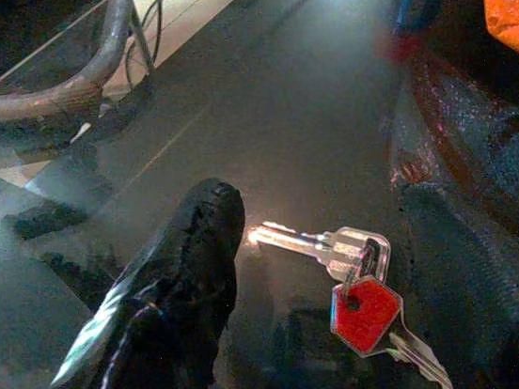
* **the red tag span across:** 2 centimeters
